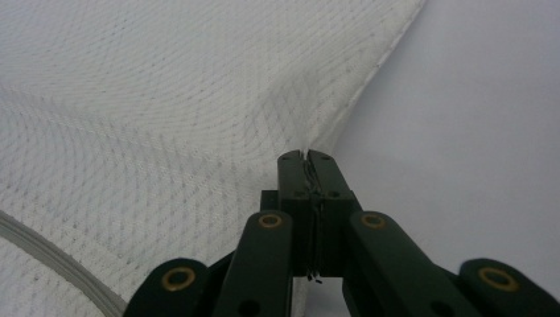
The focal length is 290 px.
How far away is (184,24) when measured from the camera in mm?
193

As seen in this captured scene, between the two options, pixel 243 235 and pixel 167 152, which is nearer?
pixel 243 235

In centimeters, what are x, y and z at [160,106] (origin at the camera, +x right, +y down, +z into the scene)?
(-7.0, -3.0, 16.8)

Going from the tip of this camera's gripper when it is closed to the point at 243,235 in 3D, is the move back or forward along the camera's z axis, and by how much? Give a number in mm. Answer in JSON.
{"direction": "back", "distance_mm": 46}

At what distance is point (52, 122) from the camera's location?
173mm

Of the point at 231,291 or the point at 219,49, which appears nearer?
the point at 231,291

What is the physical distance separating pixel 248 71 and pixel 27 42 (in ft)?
0.573

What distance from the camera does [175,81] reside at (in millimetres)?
176

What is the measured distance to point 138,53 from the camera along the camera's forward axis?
0.620ft

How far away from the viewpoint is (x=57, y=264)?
0.120 metres

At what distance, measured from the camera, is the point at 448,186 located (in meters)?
0.136

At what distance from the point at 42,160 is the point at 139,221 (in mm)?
86

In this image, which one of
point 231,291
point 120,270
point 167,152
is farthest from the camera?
point 167,152

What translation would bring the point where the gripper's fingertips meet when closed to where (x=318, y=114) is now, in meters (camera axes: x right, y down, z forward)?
(0.010, -0.027, 0.022)

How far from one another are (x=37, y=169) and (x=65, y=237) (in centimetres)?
5.9

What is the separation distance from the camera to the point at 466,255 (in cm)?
12.6

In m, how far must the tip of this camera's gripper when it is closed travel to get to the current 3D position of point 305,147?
0.018

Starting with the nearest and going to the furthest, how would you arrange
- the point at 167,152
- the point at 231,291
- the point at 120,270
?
the point at 231,291 < the point at 120,270 < the point at 167,152

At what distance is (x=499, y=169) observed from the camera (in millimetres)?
137

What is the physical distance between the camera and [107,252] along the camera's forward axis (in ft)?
0.394

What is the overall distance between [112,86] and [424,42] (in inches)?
7.53

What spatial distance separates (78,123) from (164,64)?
0.062m

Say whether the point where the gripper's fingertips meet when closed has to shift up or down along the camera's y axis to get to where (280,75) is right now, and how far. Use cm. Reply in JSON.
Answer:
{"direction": "up", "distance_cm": 5.3}

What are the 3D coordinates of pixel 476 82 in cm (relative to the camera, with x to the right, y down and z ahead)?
(10.6, -4.1, 15.3)

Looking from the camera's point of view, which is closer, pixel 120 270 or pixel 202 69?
pixel 120 270

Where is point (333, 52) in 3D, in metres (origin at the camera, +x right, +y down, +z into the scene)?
(0.031, -0.060, 0.162)

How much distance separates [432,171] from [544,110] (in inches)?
2.66
